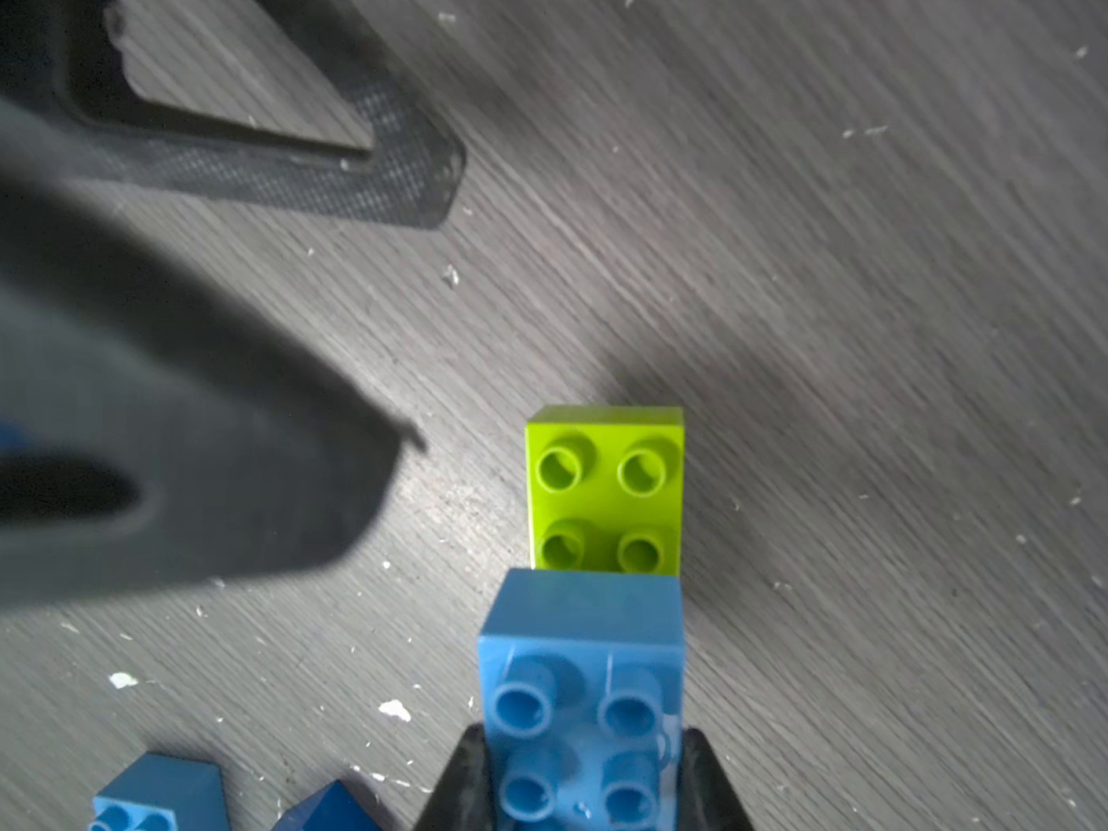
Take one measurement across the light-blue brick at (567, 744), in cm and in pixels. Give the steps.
Actual size ≈ 2.8 cm
Opposite edges: (488, 744), (680, 744)
Size in the image = 680 - 488 = 192 px
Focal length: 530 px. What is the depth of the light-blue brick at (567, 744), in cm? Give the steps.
Depth = focal length · actual size / size in the image = 530 · 2.8 / 192 = 7.7 cm
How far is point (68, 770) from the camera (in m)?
0.21
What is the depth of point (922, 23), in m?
0.11
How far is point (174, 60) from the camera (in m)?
0.13
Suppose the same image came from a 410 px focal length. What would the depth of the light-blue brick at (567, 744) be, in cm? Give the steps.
Depth = focal length · actual size / size in the image = 410 · 2.8 / 192 = 6.0 cm
